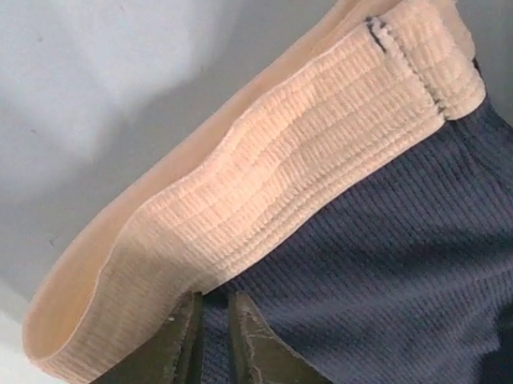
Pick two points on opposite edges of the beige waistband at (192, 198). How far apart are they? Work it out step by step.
Physical size ≈ 13.7 cm
Endpoints: (27, 315), (456, 12)
Apparent size = √((456 − 27)² + (315 − 12)²) = 525 px
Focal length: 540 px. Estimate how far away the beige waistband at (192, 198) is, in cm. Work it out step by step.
Depth = focal length × physical size ÷ apparent size = 540 × 13.7 ÷ 525 = 14.1 cm
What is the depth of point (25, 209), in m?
0.13
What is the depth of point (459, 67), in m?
0.13
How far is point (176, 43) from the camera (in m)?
0.13
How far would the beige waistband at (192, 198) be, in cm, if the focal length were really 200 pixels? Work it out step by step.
Depth = focal length × physical size ÷ apparent size = 200 × 13.7 ÷ 525 = 5.2 cm
